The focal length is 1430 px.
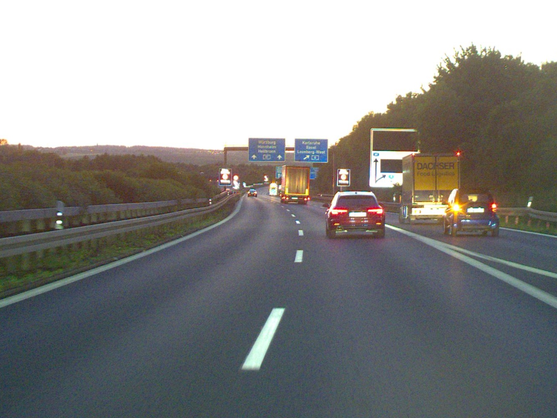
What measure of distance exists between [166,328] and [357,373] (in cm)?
412

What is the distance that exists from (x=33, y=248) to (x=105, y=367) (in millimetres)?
12250

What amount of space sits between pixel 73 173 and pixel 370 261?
26.8ft

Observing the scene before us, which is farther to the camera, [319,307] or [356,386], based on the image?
[319,307]

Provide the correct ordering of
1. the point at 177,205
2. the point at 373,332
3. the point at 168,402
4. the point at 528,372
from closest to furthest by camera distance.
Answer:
the point at 168,402, the point at 528,372, the point at 373,332, the point at 177,205

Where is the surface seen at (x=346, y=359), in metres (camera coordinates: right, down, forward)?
(0.61, 1.33, 12.79)

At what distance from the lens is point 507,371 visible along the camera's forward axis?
472 inches

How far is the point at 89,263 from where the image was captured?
92.4ft

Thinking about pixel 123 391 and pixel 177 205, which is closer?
pixel 123 391

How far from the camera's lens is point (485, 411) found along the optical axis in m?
9.78

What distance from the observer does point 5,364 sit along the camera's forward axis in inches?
493

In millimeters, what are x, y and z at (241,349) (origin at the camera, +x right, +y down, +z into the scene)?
(-349, 1326, 13627)

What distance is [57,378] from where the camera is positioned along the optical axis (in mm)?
11565

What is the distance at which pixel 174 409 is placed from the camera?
9997mm

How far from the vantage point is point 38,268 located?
2672cm

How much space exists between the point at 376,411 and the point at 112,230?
23.5 metres

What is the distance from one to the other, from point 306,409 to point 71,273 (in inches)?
619

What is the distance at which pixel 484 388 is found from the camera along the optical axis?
431 inches

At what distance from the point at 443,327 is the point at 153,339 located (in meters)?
3.28

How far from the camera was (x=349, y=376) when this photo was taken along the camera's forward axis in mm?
11659

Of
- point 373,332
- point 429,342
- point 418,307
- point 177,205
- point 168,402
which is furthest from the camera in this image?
point 177,205

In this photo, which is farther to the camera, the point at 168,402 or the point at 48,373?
the point at 48,373

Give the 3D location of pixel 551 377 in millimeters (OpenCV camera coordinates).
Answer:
(2201, 1350, 11470)
